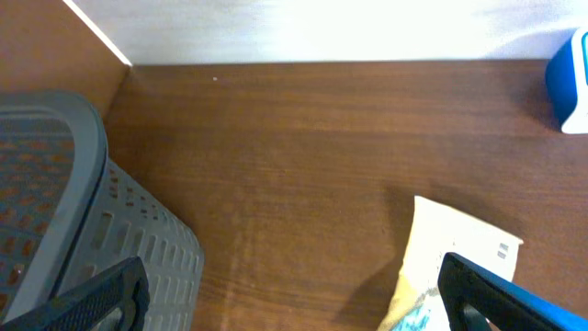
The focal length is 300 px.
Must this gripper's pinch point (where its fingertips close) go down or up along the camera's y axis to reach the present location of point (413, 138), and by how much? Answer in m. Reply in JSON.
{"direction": "up", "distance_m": 0.078}

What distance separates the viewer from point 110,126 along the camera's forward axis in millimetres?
594

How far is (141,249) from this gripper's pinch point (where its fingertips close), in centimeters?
22.1

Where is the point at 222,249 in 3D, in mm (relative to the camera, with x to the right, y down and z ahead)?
(-108, 123, 442)

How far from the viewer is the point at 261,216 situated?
0.454 metres

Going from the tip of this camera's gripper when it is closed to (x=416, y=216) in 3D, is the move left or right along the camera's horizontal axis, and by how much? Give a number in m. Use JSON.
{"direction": "right", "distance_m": 0.156}

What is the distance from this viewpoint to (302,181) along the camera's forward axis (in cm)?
46.7

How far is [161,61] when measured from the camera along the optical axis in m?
0.644

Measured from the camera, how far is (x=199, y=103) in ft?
1.895

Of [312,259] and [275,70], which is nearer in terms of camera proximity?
[312,259]

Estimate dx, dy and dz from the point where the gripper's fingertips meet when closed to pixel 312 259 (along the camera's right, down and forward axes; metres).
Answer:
(0.025, 0.095, 0.317)

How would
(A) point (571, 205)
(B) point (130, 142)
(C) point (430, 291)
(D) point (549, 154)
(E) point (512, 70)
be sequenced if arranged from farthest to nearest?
(B) point (130, 142) → (E) point (512, 70) → (D) point (549, 154) → (A) point (571, 205) → (C) point (430, 291)

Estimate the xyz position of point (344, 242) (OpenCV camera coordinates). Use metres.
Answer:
(0.067, 0.105, 0.415)

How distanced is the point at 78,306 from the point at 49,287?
12.4 centimetres

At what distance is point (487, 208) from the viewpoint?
40.1 centimetres

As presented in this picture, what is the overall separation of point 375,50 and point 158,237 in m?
0.454

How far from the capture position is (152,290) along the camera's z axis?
0.941 feet

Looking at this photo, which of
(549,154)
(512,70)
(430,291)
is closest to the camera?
(430,291)

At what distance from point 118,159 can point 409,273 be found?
1.728ft

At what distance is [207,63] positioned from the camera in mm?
622

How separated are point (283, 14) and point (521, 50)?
0.391 meters

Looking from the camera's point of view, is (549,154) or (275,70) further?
(275,70)

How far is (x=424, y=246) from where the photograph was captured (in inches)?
14.45

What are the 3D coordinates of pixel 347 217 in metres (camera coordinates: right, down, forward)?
(0.075, 0.073, 0.430)

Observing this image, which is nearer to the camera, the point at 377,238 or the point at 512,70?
the point at 377,238

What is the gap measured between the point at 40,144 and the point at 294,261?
31.7 centimetres

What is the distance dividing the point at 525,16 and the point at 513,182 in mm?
242
